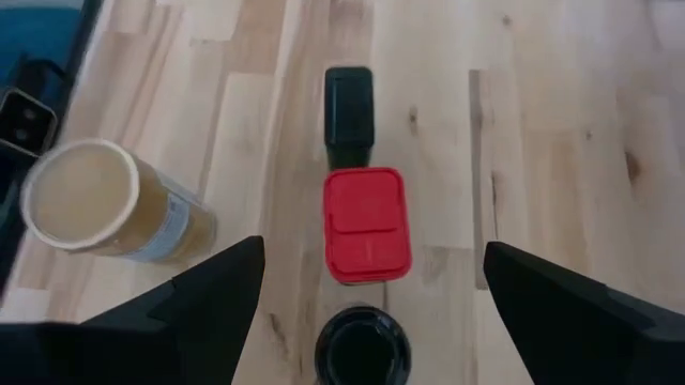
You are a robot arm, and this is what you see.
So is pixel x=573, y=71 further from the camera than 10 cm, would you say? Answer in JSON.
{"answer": true}

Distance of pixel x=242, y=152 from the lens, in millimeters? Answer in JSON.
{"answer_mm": 300}

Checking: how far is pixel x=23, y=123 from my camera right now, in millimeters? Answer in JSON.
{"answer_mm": 271}

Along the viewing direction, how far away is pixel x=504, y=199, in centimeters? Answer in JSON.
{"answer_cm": 28.5}

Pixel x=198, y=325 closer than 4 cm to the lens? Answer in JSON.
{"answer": false}

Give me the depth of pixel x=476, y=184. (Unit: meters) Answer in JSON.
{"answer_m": 0.289}

